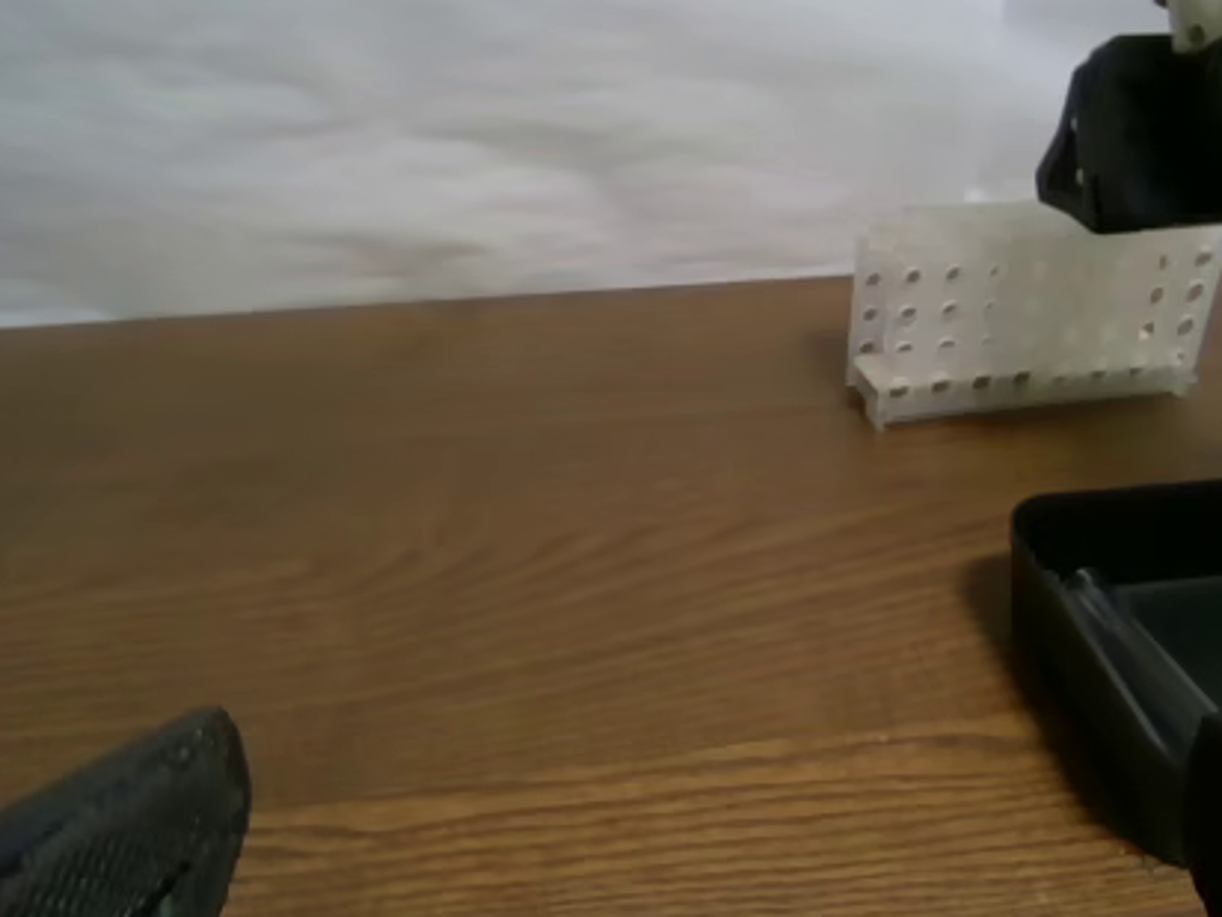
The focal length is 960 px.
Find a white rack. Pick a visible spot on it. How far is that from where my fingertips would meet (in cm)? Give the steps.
Where the fingertips would meet: pixel (708, 774), depth ≈ 9.6 cm
White rack: pixel (1018, 313), depth ≈ 46.3 cm
Ahead = object depth − fingertip depth = 46.3 − 9.6 = 36.7 cm
Right of the fingertips ≈ 15.1 cm
Down from the fingertips ≈ -8.7 cm
Straight-line distance = √(ahead² + right² + down²) = √(36.7² + 15.1² + (-8.7)²) = 40.6 cm
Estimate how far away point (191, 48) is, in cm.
52.7
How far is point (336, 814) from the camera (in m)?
0.290
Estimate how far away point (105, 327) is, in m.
0.591
